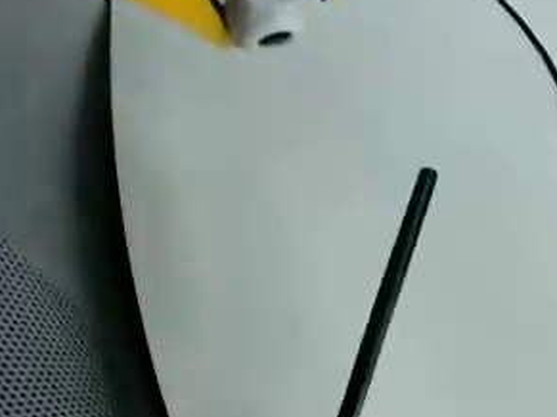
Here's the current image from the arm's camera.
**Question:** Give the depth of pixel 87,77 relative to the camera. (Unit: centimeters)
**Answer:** about 24.1 centimeters

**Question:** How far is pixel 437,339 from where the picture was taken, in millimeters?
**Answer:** about 182 millimeters

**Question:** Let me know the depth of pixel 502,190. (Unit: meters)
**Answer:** about 0.228 meters

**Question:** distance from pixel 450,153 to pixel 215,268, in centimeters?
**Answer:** about 15.7 centimeters

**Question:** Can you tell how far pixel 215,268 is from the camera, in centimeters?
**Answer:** about 18.7 centimeters

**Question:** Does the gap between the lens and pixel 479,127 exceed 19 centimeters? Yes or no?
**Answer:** yes

